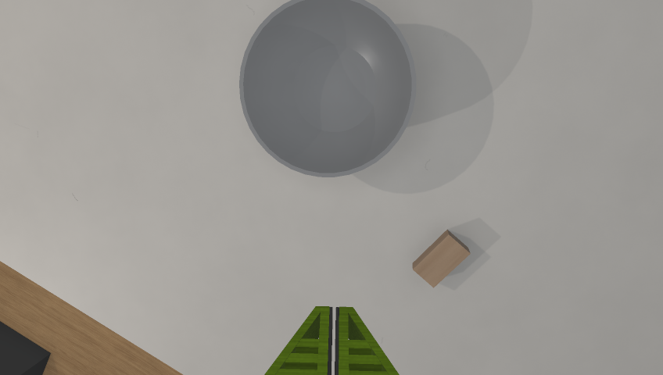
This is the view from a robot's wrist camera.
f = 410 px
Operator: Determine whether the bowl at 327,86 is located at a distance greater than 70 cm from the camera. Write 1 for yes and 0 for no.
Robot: 0
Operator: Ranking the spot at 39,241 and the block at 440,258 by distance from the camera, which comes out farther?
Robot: the spot at 39,241
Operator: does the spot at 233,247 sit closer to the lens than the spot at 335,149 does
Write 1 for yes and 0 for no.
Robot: 0
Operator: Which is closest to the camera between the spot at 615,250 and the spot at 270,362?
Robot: the spot at 615,250
